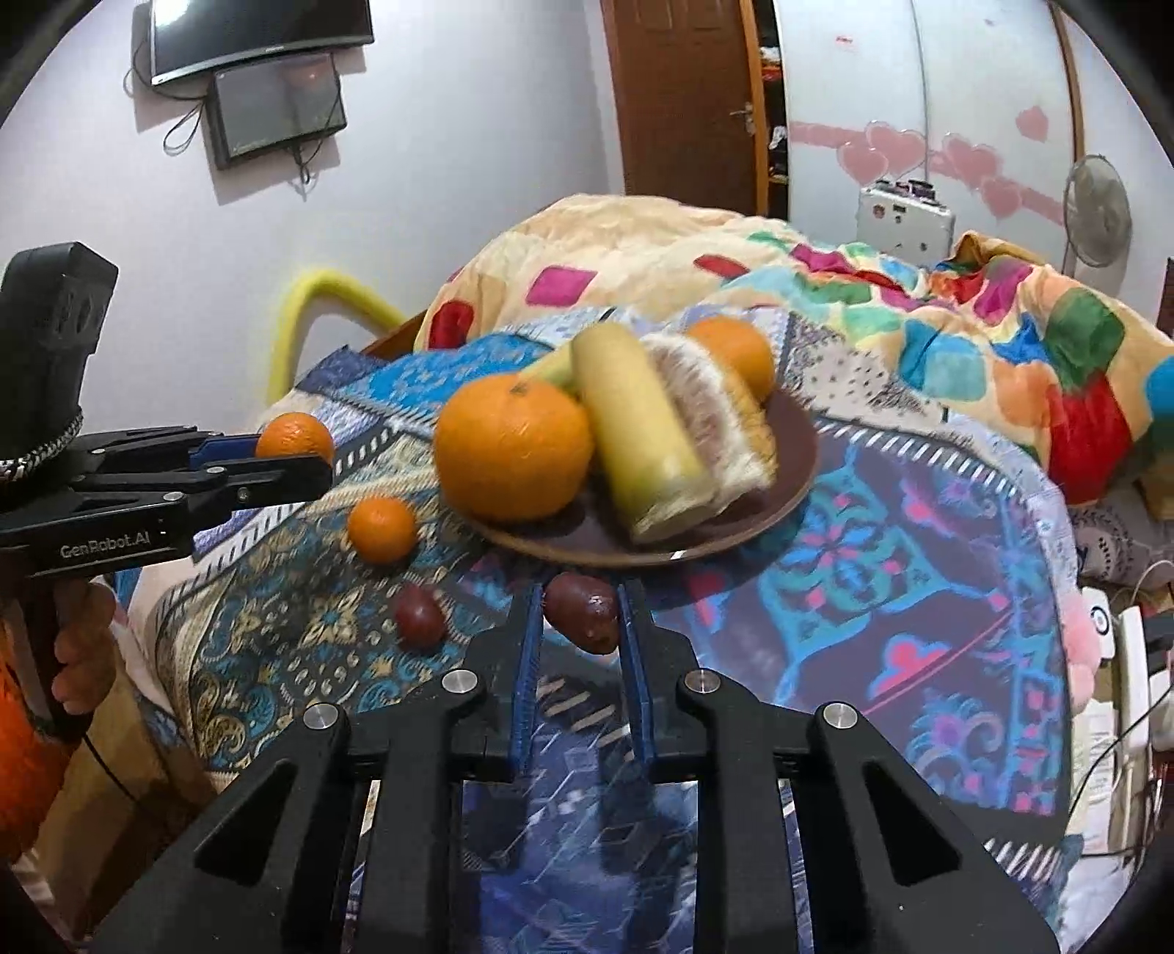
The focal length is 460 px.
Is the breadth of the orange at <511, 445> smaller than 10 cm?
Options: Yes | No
Yes
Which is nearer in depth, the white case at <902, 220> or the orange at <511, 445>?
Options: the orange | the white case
the orange
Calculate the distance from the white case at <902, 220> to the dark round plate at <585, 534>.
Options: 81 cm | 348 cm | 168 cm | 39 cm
168 cm
